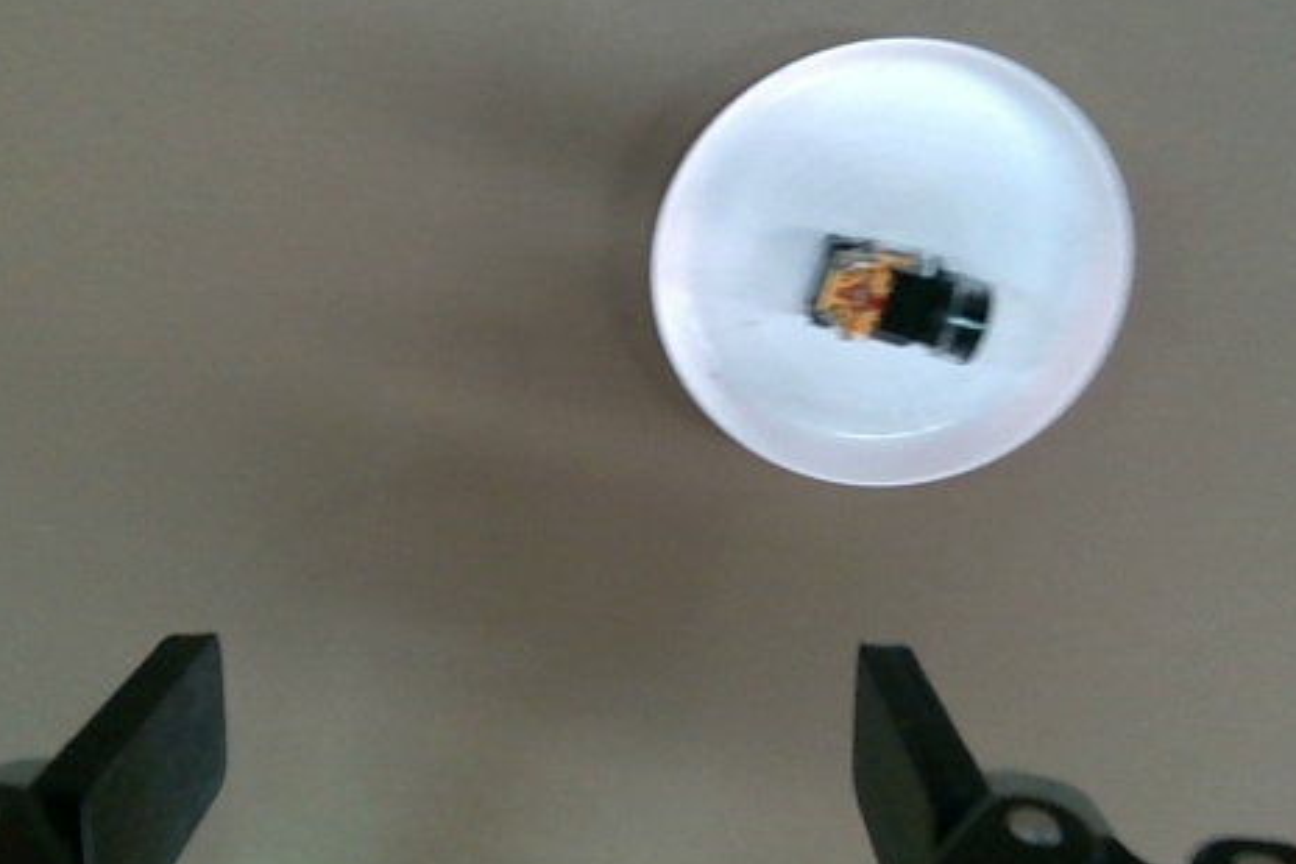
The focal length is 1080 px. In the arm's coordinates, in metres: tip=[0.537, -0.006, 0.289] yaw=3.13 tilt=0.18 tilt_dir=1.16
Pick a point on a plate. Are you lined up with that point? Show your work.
Plate: pixel (890, 135)
Spot straight below the gripper: (636, 221)
Gap right in the image ≈ 0.101 m
Gap up in the image ≈ 0.037 m
Image right, in the arm's axes = (cos(yaw), sin(yaw)) = (cos(3.13), sin(3.13)) = (-1.000, 0.012)
Image up, in the arm's axes = (-sin(yaw), cos(yaw)) = (-0.012, -1.000)
Move = gap right × image right + gap up × image up = 0.101 × (-1.000, 0.012) + 0.037 × (-0.012, -1.000) = (-0.101, -0.036) m
New position = tip + move = (0.537, -0.006) + (-0.101, -0.036) = (0.436, -0.042) m
Distance to move = √((-0.101)² + (-0.036)²) = 0.107 m
Lined up (within 0.02 m)? 0.107 ≥ 0.02, so no
